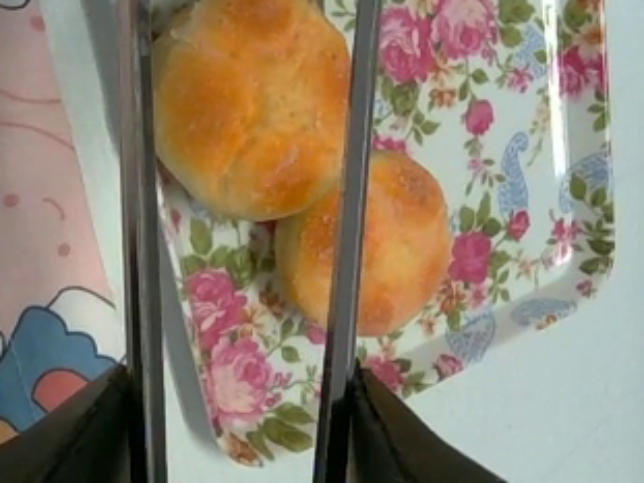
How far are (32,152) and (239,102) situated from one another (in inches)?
2.45

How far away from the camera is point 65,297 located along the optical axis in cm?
24.2

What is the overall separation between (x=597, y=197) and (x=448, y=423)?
121mm

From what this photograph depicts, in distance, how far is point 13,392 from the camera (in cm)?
23.6

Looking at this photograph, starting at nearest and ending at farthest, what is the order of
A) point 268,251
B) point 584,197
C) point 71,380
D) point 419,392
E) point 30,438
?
point 30,438
point 71,380
point 268,251
point 419,392
point 584,197

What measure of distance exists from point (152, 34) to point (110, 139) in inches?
1.32

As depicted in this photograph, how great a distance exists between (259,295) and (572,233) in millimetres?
168

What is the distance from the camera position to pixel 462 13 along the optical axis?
0.319m

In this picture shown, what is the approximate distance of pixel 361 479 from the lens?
0.119 meters

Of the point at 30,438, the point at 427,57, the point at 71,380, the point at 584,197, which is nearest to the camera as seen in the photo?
the point at 30,438

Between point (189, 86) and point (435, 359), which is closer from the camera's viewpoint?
point (189, 86)

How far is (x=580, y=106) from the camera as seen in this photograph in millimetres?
362

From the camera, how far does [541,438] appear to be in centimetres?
39.7

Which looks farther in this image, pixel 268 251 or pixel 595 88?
pixel 595 88

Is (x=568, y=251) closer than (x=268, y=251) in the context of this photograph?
No

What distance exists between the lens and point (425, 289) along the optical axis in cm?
28.2

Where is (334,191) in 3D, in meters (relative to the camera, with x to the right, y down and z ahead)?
(0.003, -0.015, 0.253)

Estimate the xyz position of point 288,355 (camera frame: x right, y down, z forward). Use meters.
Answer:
(-0.012, 0.042, 0.295)

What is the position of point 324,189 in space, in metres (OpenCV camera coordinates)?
(0.000, -0.015, 0.248)

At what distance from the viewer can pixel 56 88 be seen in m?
0.233

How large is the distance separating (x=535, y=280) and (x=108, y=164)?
8.18 inches

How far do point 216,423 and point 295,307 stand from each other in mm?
52

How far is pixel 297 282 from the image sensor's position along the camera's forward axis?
0.264 meters
